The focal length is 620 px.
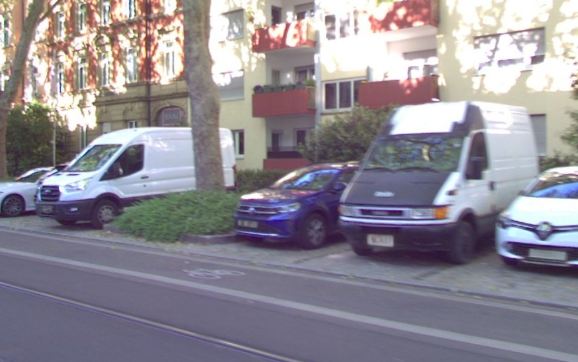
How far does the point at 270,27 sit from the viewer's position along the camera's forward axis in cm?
2633

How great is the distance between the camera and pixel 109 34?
3485 centimetres

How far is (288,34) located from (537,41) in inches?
390

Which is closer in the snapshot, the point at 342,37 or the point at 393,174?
the point at 393,174

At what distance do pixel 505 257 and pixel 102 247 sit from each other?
23.9 ft

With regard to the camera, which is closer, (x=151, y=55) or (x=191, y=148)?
(x=191, y=148)

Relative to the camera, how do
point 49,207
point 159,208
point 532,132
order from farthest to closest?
point 49,207
point 159,208
point 532,132

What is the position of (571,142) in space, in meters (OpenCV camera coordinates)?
(7.70, -1.03, 17.07)

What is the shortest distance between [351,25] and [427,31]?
11.1 ft

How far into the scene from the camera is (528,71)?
20148 mm

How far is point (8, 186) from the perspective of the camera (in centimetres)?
1815

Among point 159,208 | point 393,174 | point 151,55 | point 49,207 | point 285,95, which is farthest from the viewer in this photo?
point 151,55

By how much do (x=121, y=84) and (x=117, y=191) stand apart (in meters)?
20.6

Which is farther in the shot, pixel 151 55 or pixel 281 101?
pixel 151 55

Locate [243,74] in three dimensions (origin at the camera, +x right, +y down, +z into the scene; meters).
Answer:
(-2.11, -4.75, 28.52)

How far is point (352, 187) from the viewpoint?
32.8ft

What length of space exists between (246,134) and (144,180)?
1304 centimetres

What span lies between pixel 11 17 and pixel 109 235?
34.0 metres

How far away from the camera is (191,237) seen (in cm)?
1214

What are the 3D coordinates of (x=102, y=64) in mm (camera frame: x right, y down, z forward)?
(-10837, -6574, 35765)

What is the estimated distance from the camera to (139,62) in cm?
3312

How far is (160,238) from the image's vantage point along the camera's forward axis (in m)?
12.5

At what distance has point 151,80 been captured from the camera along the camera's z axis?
32890mm
